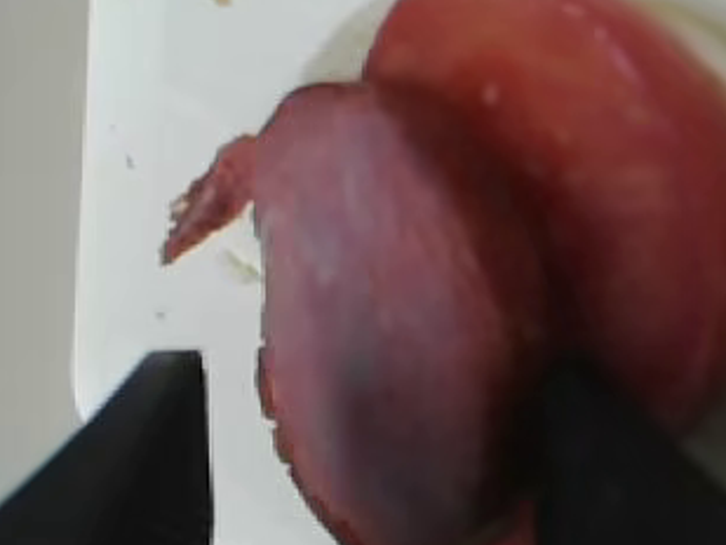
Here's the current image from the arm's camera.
How far away from the viewer does the surface at [184, 341] sit?
About 22.5 cm.
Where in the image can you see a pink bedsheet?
Not in frame.
